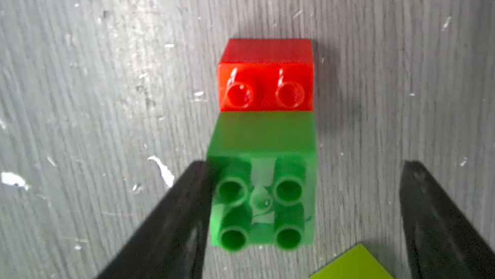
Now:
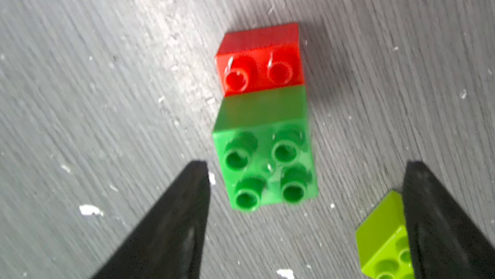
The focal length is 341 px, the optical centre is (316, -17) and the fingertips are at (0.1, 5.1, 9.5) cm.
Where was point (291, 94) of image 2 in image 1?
[300, 122]
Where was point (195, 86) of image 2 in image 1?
[186, 72]
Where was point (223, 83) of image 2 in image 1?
[222, 92]
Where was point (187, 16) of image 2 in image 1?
out of view
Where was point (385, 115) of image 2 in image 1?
[379, 161]
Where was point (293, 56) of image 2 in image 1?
[307, 78]
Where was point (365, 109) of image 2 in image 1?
[361, 149]
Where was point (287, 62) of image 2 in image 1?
[300, 83]
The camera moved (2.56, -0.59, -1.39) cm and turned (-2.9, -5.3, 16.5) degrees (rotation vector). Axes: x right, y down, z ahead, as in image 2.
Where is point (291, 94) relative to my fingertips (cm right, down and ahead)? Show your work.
Same point in image 1: (300, 122)
Lens distortion: small
Without the rotation = (300, 122) rotated by (2.9, 5.3, -16.5) degrees = (368, 98)
Parallax in x = 368 − 291 = 77 px
Pixels from centre = 368 − 316 = 52 px
Depth = (focal length × move right − pixels from centre × move ahead) ÷ parallax = (341 × 2.56 − 52 × (-1.39)) ÷ 77 = (872.96 − (-72.28)) ÷ 77 = 945.24 ÷ 77 = 12.3 cm
Right of the camera ≈ -0.9 cm
Down from the camera ≈ 3.8 cm
Offset = (right, down, depth) − fingertips = (-0.9, 3.8, 12.3) − (0.1, 5.1, 9.5) = (-1.0, -1.3, 2.8) cm
Between the fingers? no
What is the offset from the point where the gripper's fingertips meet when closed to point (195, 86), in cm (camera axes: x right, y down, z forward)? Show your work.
Same point in image 1: (186, 72)
Lens distortion: small
Without the rotation = (186, 72) rotated by (2.9, 5.3, -16.5) degrees = (249, 79)
Parallax in x = 249 − 195 = 54 px
Pixels from centre = 249 − 316 = -67 px
Depth = (focal length × move right − pixels from centre × move ahead) ÷ parallax = (341 × 2.56 − (-67) × (-1.39)) ÷ 54 = (872.96 − 93.13) ÷ 54 = 779.83 ÷ 54 = 14.4 cm
Right of the camera ≈ -5.1 cm
Down from the camera ≈ 4.1 cm
Offset = (right, down, depth) − fingertips = (-5.1, 4.1, 14.4) − (0.1, 5.1, 9.5) = (-5.2, -1.0, 4.9) cm
Between the fingers? no
